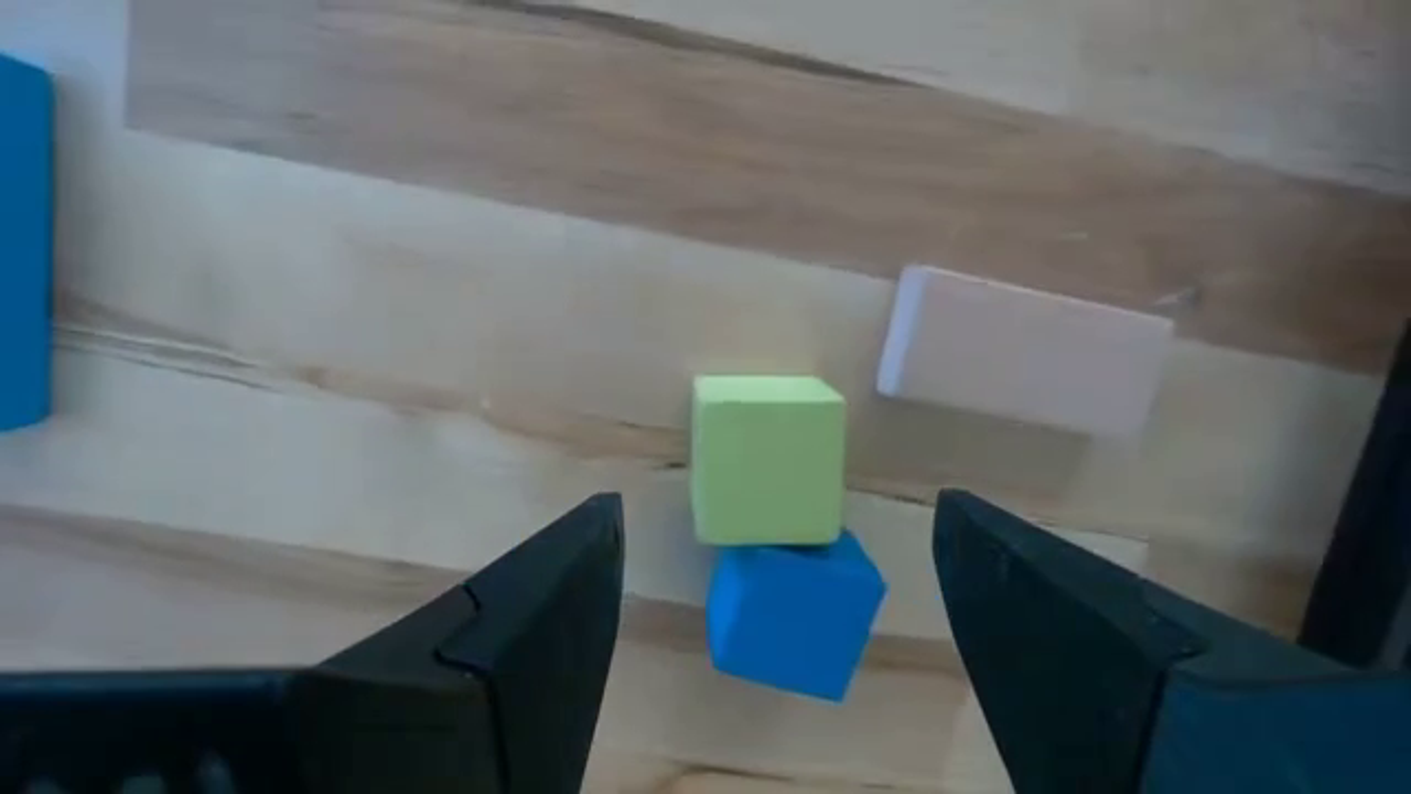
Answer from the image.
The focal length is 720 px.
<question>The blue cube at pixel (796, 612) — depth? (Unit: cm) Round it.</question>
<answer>It's 15 centimetres away.</answer>
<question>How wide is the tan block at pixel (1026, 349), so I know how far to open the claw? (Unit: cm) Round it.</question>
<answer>Approximately 3 centimetres.</answer>
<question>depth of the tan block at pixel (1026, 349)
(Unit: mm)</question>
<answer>Roughly 160 millimetres.</answer>
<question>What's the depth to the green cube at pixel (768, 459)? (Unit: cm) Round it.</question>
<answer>I'd estimate 14 centimetres.</answer>
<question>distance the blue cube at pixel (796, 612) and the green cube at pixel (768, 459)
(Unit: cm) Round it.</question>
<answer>I get 3 centimetres.</answer>
